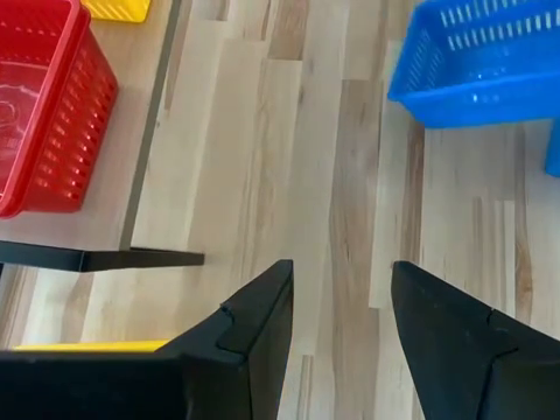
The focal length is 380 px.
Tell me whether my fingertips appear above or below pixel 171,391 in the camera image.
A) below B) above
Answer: B
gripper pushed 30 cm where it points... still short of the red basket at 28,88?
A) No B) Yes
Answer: A
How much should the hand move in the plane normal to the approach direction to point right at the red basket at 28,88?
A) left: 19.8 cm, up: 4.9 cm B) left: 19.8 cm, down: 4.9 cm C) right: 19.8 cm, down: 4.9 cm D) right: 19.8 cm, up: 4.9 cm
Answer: A
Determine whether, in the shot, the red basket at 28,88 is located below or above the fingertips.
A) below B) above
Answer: B
